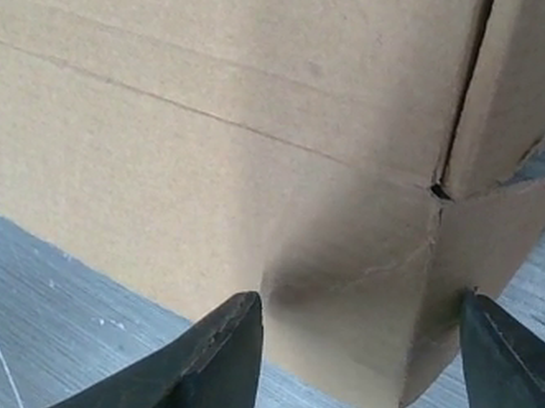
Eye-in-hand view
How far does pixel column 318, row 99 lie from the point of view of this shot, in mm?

126 millimetres

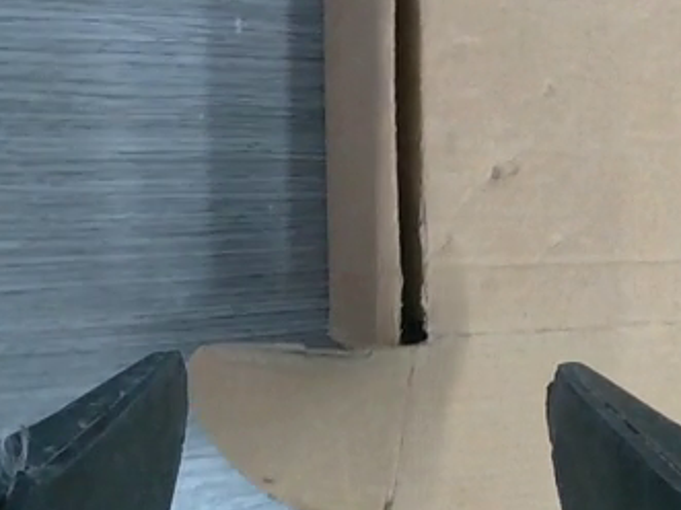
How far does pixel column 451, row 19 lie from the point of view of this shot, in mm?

184 millimetres

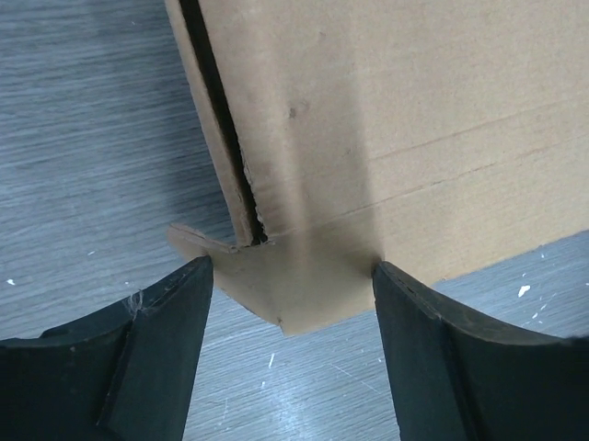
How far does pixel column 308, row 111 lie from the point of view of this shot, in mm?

114 millimetres

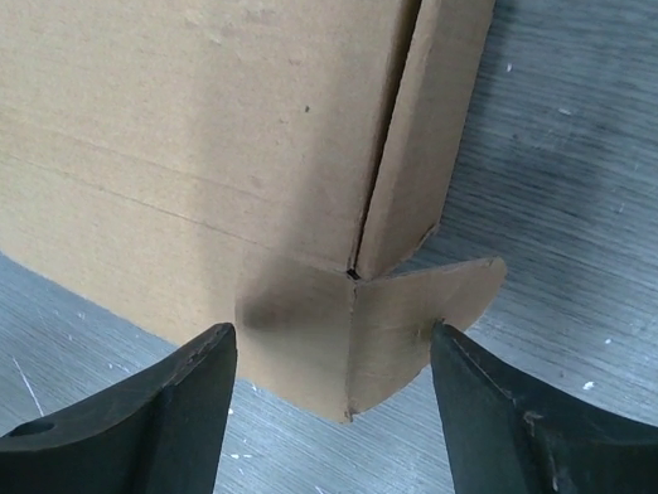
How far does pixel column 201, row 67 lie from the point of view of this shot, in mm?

129 millimetres

